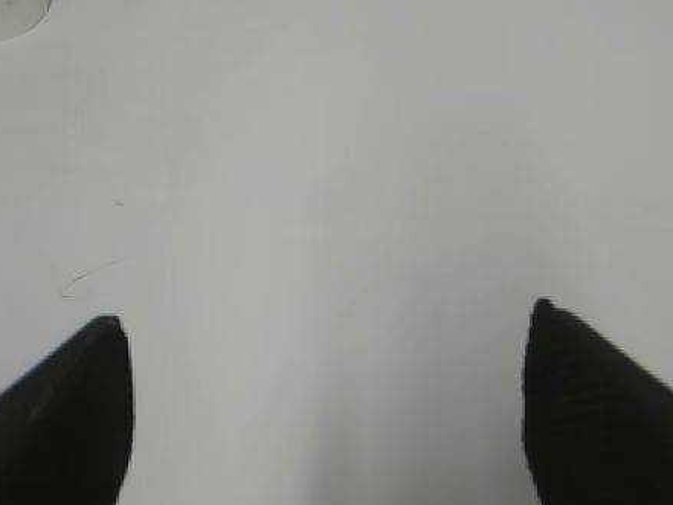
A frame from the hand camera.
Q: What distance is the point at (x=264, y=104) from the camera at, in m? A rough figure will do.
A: 0.43 m
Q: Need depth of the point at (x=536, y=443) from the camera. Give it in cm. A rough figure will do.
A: 12 cm
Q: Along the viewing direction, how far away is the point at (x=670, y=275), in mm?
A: 360 mm
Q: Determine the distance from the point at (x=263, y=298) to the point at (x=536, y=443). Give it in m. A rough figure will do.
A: 0.26 m
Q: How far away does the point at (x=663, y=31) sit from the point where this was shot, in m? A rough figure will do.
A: 0.44 m
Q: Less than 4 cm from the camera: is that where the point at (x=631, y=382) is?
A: no
